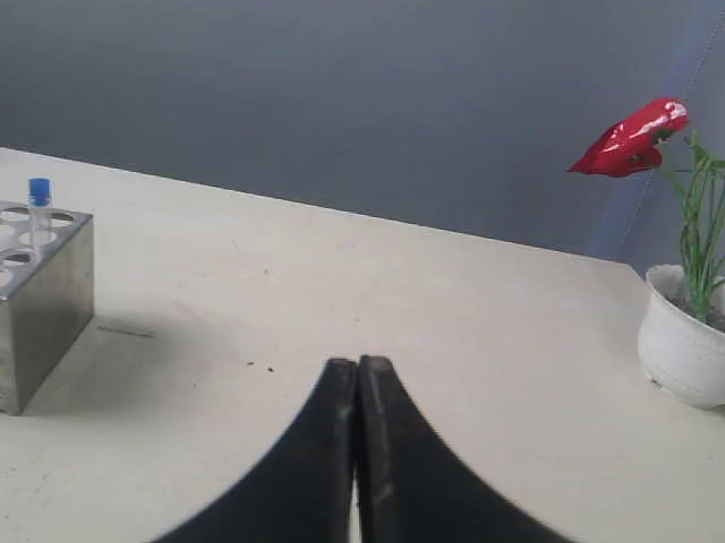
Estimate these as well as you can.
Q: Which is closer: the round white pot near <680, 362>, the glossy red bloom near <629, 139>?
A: The round white pot.
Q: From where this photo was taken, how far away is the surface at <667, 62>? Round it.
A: That's 87 cm.
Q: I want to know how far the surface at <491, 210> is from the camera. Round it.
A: 99 cm, roughly.
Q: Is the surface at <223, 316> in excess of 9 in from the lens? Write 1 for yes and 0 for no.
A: 1
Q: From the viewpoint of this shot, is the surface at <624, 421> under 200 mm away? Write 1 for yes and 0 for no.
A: 0
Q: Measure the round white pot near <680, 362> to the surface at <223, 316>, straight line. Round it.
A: It comes to 38 cm.
